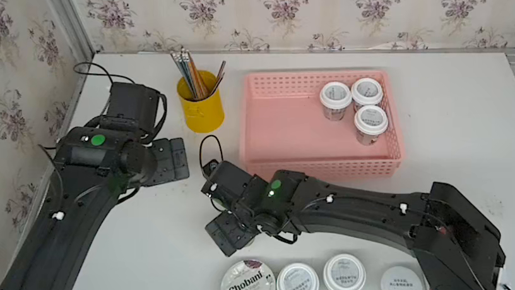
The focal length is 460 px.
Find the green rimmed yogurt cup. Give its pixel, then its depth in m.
(400, 289), 0.789 m
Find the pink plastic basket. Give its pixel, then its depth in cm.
(284, 126), 109.4 cm
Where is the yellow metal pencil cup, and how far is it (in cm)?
(204, 114), 101.3 cm
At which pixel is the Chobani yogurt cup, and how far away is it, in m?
(248, 287), 0.799 m
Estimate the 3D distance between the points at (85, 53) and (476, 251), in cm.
107.1
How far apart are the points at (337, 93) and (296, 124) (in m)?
0.123
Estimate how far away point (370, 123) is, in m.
0.996
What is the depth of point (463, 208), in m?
0.530
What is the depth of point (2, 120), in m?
0.917
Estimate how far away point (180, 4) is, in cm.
115.6
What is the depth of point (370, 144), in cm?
103.4
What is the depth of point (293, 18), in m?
1.194
